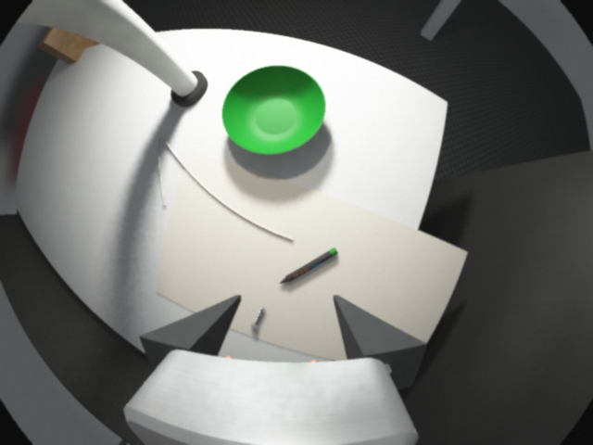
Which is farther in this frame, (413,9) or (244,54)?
(413,9)

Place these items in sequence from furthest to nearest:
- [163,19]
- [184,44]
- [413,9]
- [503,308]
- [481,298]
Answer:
1. [163,19]
2. [413,9]
3. [481,298]
4. [184,44]
5. [503,308]

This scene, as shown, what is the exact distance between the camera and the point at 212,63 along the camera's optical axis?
1.223ft

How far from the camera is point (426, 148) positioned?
14.54 inches

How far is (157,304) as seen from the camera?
0.408 metres

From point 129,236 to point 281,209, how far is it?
0.376 metres

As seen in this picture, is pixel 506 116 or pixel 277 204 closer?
pixel 277 204

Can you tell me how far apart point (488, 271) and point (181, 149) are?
83.9 centimetres

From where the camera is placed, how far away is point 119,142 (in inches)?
15.37

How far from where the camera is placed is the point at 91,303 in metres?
0.422

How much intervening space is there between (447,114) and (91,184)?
1814mm

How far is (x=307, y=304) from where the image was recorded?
1.287ft

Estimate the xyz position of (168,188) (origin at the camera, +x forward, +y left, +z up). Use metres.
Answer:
(0.392, 0.270, 0.071)

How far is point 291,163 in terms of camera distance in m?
0.381

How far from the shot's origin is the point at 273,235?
1.269 ft

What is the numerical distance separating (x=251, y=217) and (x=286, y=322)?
217mm

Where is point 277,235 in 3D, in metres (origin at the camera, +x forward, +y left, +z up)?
(0.383, 0.034, -0.022)
